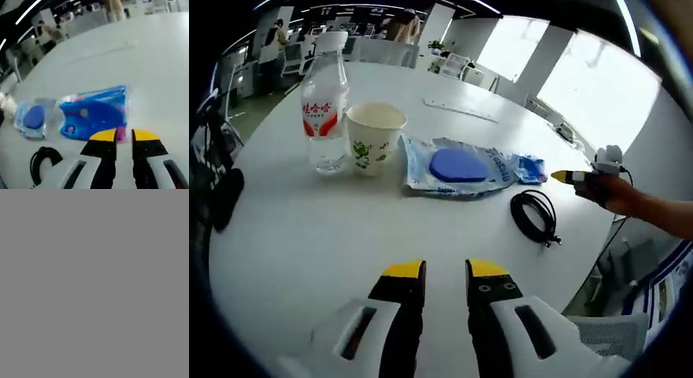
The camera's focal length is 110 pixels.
Estimate the camera's range to the spot at 85,7. In inches, please. Number only.
96.2
How far away does the spot at 90,40 sit from the point where this was shot? In inches, please. Number only.
22.4
So which is further, the standing person at pixel 115,0 or the blue tissue pack at pixel 95,114?
standing person
By how much does the camera's distance to the spot at 37,102 exceed its distance to the spot at 113,89? In inches, please. Number only.
4.1
